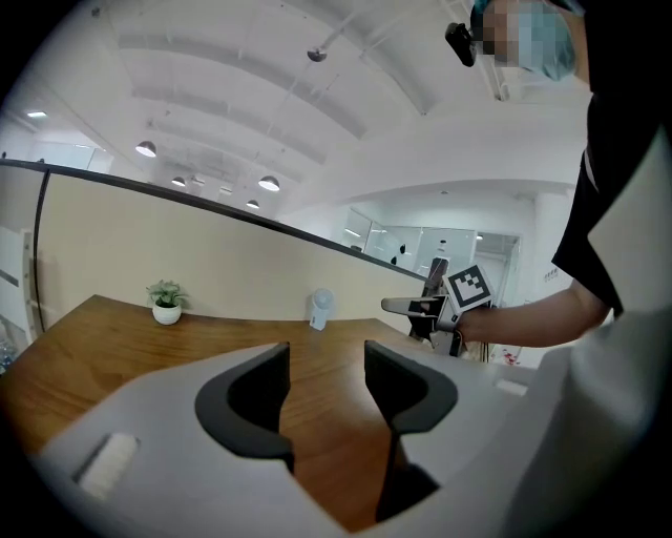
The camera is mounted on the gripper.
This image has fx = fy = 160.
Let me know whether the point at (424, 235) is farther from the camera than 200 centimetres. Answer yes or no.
yes
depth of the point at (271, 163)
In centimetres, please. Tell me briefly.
Relative to the camera, the point at (271, 163) sits at a depth of 397.7 centimetres.
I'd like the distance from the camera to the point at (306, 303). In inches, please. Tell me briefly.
In this image, the depth of the point at (306, 303) is roughly 19.6 inches.
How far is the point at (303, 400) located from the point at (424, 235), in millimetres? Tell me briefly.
The point at (424, 235) lies at a distance from the point at (303, 400) of about 4220 millimetres.
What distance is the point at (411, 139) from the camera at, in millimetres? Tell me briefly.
The point at (411, 139) lies at roughly 1962 millimetres from the camera.
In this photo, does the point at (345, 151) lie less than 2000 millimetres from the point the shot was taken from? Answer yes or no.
no
